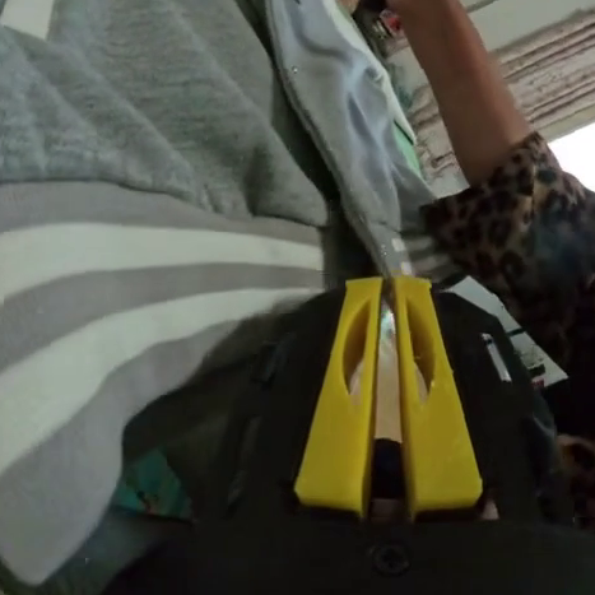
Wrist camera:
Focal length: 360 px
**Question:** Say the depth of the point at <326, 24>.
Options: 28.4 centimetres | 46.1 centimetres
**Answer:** 46.1 centimetres

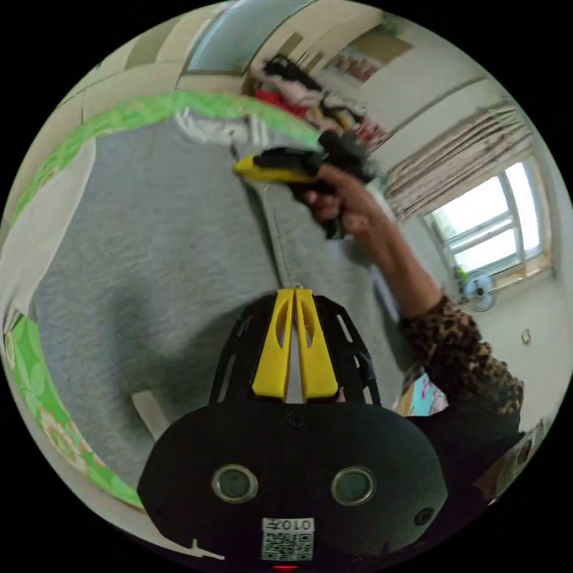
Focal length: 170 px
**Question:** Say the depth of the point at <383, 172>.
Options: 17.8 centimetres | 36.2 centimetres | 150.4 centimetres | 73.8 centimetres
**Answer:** 150.4 centimetres

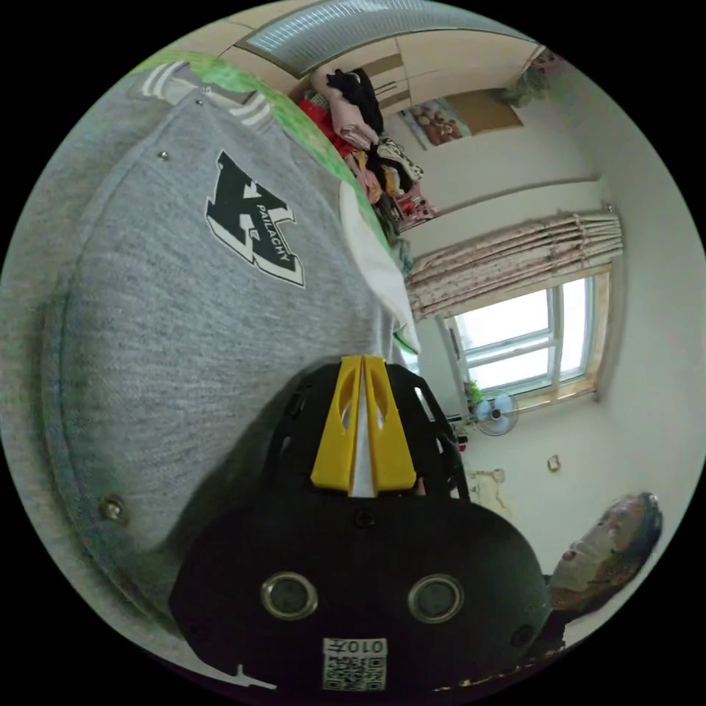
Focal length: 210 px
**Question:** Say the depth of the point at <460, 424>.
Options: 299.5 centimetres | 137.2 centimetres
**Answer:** 299.5 centimetres

